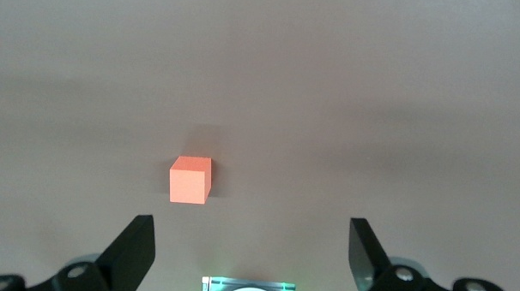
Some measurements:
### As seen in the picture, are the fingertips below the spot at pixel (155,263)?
no

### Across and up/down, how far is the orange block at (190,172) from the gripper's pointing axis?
13.3 cm to the left, then 10.5 cm down

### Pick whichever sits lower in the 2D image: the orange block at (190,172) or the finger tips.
the finger tips

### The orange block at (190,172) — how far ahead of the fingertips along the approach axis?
39.3 cm

